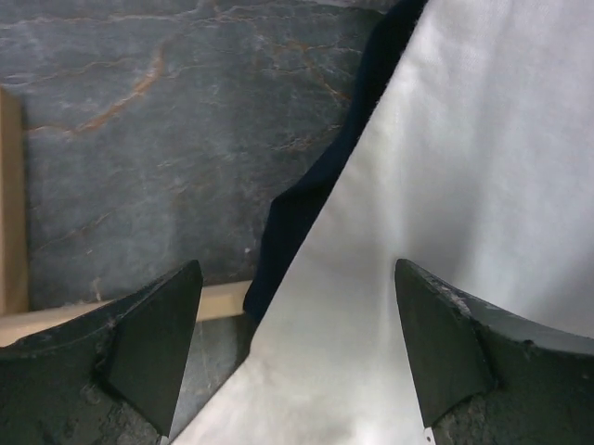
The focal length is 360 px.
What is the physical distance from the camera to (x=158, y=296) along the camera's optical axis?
0.105m

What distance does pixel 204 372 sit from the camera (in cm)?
21.1

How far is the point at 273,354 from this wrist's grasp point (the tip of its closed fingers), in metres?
0.054

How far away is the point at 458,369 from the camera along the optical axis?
3.55 inches

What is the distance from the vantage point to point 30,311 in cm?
19.7

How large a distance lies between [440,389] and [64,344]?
0.094 metres

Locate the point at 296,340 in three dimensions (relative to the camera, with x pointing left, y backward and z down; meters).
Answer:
(0.003, -0.171, 0.056)

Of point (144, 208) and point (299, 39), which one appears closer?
point (144, 208)

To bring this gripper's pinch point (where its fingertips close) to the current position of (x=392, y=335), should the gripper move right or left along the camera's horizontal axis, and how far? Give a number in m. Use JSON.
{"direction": "right", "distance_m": 0.043}

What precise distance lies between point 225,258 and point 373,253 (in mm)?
107

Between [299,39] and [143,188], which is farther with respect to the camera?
[299,39]

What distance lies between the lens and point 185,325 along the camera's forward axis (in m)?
0.127

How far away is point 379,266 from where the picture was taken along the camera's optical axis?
157 millimetres

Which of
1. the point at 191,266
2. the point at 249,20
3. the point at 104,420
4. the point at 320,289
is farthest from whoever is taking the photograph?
the point at 249,20

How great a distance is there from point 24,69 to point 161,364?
0.222 metres

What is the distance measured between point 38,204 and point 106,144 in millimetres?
52

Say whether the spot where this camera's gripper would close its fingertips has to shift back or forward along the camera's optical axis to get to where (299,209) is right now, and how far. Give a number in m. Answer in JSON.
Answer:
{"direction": "forward", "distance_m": 0.057}

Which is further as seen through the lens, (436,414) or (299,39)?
(299,39)

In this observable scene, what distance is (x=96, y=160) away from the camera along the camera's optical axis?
22.1 cm

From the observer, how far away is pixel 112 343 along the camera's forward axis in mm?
79

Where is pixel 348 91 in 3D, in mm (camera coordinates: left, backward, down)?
(-35, -274, -99)

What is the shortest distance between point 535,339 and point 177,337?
102 mm

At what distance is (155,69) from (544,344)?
0.259 metres

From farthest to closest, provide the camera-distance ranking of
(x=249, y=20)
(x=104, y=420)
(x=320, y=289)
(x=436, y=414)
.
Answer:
(x=249, y=20), (x=320, y=289), (x=436, y=414), (x=104, y=420)

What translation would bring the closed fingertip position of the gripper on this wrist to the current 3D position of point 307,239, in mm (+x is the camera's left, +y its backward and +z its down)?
(-4, -5, -12)

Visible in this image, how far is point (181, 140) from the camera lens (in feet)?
0.773

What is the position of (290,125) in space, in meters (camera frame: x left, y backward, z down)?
(0.008, -0.256, -0.068)
